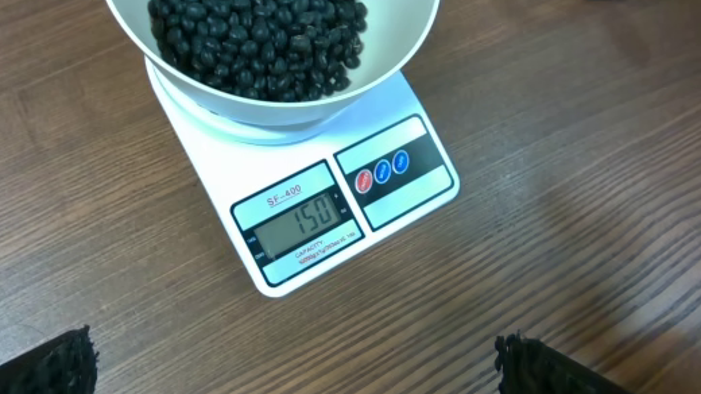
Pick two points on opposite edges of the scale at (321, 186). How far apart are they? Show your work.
True size ≈ 15.1 cm
Edges: (203, 184), (405, 78)
Size in the image = sqrt((405 - 203)^2 + (184 - 78)^2) = 228 px
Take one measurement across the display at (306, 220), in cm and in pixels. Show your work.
True size ≈ 5.1 cm
Edges: (262, 245), (334, 206)
Size in the image = sqrt((334 - 262)^2 + (245 - 206)^2) = 82 px
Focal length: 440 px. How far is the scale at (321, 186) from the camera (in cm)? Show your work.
Distance from the camera = focal length * true size / size in the image = 440 * 15.1 / 228 = 29.1 cm
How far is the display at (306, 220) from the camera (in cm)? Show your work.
Distance from the camera = focal length * true size / size in the image = 440 * 5.1 / 82 = 27.4 cm
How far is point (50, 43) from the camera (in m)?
0.287
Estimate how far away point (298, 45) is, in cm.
24.2
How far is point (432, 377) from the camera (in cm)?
27.9
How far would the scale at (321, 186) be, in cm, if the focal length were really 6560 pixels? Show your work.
Distance from the camera = focal length * true size / size in the image = 6560 * 15.1 / 228 = 434.5 cm
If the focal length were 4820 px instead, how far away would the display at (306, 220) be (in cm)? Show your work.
Distance from the camera = focal length * true size / size in the image = 4820 * 5.1 / 82 = 299.8 cm
